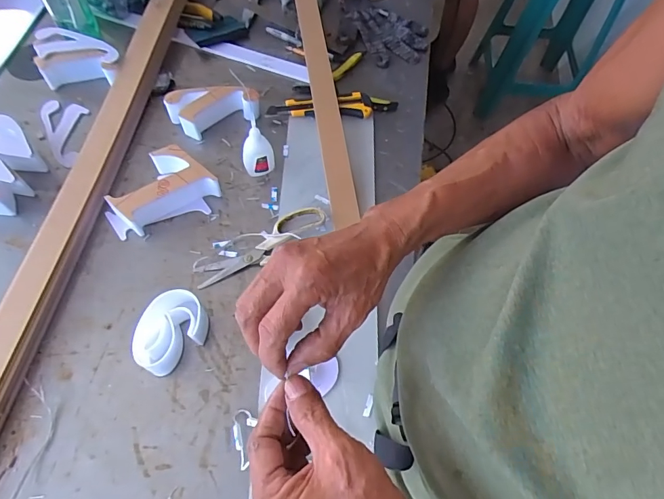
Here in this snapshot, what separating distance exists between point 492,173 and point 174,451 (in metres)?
0.431

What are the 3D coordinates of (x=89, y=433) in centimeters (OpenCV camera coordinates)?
(-26.6, 20.2, 45.8)

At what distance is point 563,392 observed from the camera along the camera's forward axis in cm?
24.8

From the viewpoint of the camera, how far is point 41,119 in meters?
0.643

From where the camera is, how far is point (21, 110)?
0.653 m

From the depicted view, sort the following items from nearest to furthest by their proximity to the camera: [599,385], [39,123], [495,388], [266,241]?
[599,385] → [495,388] → [266,241] → [39,123]

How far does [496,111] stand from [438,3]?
46.4 cm

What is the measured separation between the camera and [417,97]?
723 mm

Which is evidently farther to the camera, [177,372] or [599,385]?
[177,372]

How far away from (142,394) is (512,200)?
0.446 meters

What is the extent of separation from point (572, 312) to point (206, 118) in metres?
0.558

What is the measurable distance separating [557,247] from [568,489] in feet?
0.469

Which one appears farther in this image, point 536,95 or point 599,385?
point 536,95

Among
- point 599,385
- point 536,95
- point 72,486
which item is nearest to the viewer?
point 599,385

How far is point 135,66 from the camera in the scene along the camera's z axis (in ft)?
2.180

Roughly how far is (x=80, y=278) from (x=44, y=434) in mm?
187

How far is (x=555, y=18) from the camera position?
1.666m

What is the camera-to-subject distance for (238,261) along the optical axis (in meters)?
0.556

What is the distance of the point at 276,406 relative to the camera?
289 mm

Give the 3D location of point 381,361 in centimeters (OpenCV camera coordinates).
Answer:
(5.0, 11.4, 42.7)

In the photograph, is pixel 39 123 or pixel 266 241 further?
pixel 39 123

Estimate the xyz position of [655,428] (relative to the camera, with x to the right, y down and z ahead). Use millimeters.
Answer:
(148, 81, 191)

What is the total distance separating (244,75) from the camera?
0.718 metres
